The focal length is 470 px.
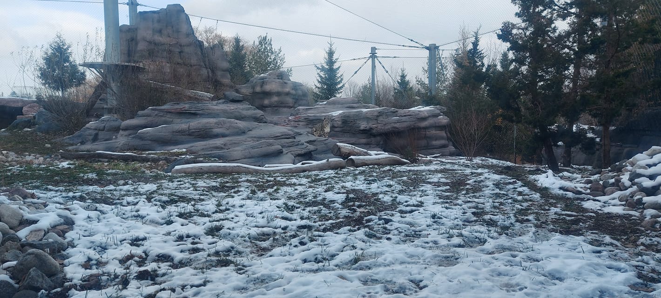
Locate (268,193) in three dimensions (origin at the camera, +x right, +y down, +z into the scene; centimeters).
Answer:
(-83, 60, 630)

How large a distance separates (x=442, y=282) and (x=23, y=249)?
3185mm

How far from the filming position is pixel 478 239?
421cm

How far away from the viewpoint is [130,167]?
29.4 feet

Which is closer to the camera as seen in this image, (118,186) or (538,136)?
(118,186)

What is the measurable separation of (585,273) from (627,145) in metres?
8.21

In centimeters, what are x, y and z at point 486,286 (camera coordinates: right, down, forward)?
(105, 92, 314)

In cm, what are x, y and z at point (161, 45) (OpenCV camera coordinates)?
(-764, -469, 2114)

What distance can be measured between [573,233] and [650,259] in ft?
2.55

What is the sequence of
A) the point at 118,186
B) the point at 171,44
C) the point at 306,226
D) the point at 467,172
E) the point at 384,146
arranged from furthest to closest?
the point at 171,44 > the point at 384,146 > the point at 467,172 > the point at 118,186 > the point at 306,226

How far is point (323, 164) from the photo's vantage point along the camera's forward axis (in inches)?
361

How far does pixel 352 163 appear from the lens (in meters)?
9.60

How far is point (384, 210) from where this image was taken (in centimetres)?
535

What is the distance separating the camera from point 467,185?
6938 millimetres

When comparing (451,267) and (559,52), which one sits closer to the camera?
(451,267)

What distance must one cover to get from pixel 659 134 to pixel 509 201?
16.8 feet

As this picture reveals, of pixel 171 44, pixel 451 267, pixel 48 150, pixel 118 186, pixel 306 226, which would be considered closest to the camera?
pixel 451 267

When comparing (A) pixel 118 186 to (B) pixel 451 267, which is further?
(A) pixel 118 186

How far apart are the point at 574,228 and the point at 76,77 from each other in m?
21.7

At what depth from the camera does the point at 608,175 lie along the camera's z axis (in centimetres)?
654

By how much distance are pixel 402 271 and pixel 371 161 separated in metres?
6.48

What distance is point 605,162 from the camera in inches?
353

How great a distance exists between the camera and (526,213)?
5.18 meters
